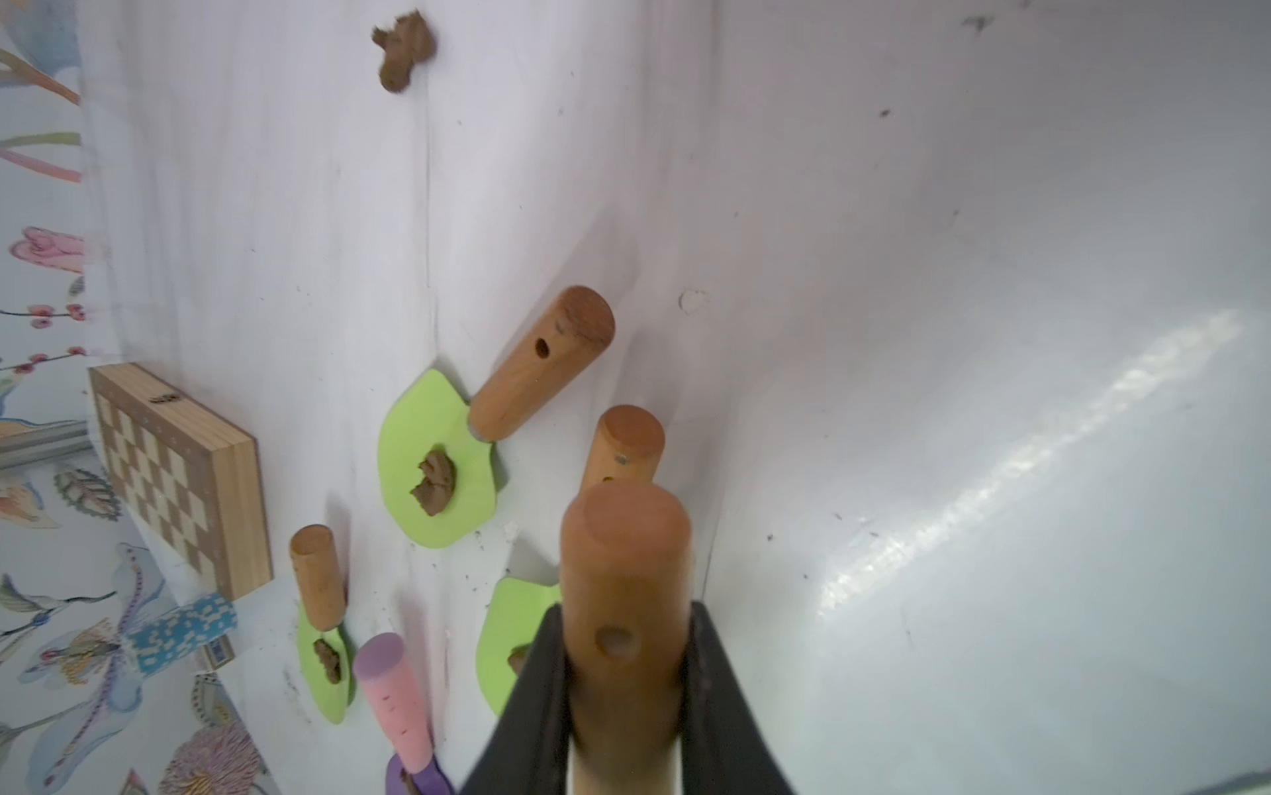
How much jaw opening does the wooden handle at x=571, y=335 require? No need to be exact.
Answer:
about 2 cm
